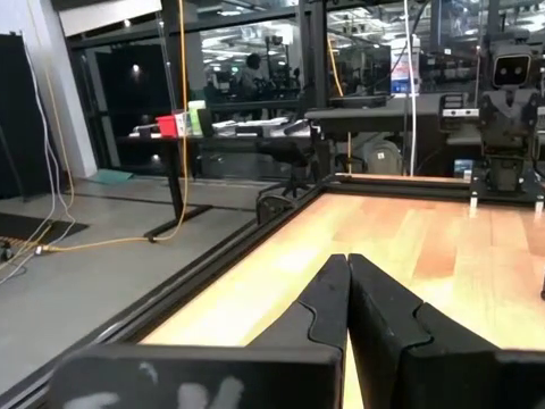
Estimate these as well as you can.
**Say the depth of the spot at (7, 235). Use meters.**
About 3.303 m from the camera.

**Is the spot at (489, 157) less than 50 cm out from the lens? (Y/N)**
N.

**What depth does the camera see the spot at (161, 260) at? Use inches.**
I'd estimate 100.8 in.

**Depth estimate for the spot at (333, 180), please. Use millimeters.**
The spot at (333, 180) sits about 868 mm away.

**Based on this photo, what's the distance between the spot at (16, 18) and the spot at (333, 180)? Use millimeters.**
About 5014 mm, straight-line.

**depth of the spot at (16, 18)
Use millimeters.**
4340 mm from the camera.

